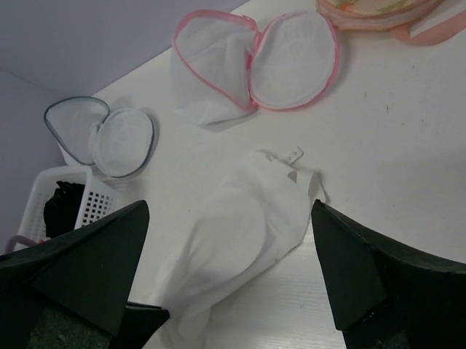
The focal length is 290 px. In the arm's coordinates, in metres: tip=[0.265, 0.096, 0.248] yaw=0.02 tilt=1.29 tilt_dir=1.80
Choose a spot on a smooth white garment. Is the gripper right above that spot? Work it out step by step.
Smooth white garment: pixel (255, 219)
Where the gripper would land: (356, 246)
Gap right in the image ≈ -0.137 m
Gap up in the image ≈ 0.046 m
Image right, in the arm's axes = (cos(yaw), sin(yaw)) = (cos(0.02), sin(0.02)) = (1.000, 0.020)
Image up, in the arm's axes = (-sin(yaw), cos(yaw)) = (-0.020, 1.000)
Move = gap right * image right + gap up * image up = -0.137 * (1.000, 0.020) + 0.046 * (-0.020, 1.000) = (-0.138, 0.043) m
Goal = tip + move = (0.265, 0.096) + (-0.138, 0.043) = (0.127, 0.139) m
Distance to move = sqrt((-0.138)^2 + 0.043^2) = 0.145 m
Lined up (within 0.02 m)? 0.145 >= 0.02, so no
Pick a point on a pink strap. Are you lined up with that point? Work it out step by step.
Pink strap: pixel (448, 28)
Where the gripper would land: (356, 246)
Gap right in the image ≈ 0.140 m
Gap up in the image ≈ 0.244 m
Image right, in the arm's axes = (cos(yaw), sin(yaw)) = (cos(0.02), sin(0.02)) = (1.000, 0.020)
Image up, in the arm's axes = (-sin(yaw), cos(yaw)) = (-0.020, 1.000)
Move = gap right * image right + gap up * image up = 0.140 * (1.000, 0.020) + 0.244 * (-0.020, 1.000) = (0.135, 0.247) m
Goal = tip + move = (0.265, 0.096) + (0.135, 0.247) = (0.400, 0.343) m
Distance to move = sqrt(0.135^2 + 0.247^2) = 0.281 m
Lined up (within 0.02 m)? 0.281 >= 0.02, so no
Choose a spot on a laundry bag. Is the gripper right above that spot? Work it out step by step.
Laundry bag: pixel (231, 69)
Where the gripper would land: (356, 246)
Gap right in the image ≈ -0.148 m
Gap up in the image ≈ 0.290 m
Image right, in the arm's axes = (cos(yaw), sin(yaw)) = (cos(0.02), sin(0.02)) = (1.000, 0.020)
Image up, in the arm's axes = (-sin(yaw), cos(yaw)) = (-0.020, 1.000)
Move = gap right * image right + gap up * image up = -0.148 * (1.000, 0.020) + 0.290 * (-0.020, 1.000) = (-0.154, 0.287) m
Goal = tip + move = (0.265, 0.096) + (-0.154, 0.287) = (0.111, 0.383) m
Distance to move = sqrt((-0.154)^2 + 0.287^2) = 0.326 m
Lined up (within 0.02 m)? 0.326 >= 0.02, so no
